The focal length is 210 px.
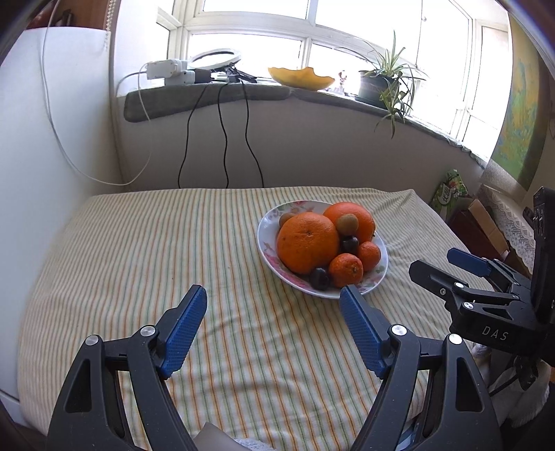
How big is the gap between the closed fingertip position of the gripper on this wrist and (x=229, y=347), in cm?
10.1

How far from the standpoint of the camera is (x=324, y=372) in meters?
0.168

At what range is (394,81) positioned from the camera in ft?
1.340

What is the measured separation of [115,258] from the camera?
0.778 ft

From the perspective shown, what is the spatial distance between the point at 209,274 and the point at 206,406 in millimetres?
155

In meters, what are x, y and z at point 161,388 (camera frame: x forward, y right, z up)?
(0.044, -0.033, -0.047)

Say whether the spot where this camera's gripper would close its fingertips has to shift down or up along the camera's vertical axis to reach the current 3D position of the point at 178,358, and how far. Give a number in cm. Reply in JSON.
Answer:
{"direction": "down", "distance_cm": 1.7}

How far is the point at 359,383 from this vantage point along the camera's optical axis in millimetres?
157

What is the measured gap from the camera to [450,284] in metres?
0.108

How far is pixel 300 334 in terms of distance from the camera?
19.9 cm

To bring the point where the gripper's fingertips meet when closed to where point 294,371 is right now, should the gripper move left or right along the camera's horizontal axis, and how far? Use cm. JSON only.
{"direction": "right", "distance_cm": 1.9}

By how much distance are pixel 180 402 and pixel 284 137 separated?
56.2 cm

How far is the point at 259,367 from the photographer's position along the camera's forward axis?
16.7cm

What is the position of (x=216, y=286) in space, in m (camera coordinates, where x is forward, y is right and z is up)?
(0.237, -0.067, -0.065)

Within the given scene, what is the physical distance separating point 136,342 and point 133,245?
25.2 cm

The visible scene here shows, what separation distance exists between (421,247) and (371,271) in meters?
0.177

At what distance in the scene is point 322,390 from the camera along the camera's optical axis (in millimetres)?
153

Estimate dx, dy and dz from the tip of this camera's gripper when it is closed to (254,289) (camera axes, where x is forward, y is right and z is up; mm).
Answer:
(110, -22, -34)

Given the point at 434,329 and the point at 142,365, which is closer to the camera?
the point at 142,365

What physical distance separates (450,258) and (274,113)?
47.4 cm

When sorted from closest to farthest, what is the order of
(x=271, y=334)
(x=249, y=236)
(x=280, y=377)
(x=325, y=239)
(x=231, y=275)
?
(x=280, y=377) → (x=271, y=334) → (x=325, y=239) → (x=231, y=275) → (x=249, y=236)

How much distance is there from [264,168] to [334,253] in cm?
40.2

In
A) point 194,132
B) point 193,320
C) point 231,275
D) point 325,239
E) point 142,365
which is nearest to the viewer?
point 142,365

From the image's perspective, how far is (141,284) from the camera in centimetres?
21.8

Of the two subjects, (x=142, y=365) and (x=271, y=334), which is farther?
(x=271, y=334)

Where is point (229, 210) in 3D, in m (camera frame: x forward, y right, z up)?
(0.348, -0.073, 0.033)

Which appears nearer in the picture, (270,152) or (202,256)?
(202,256)
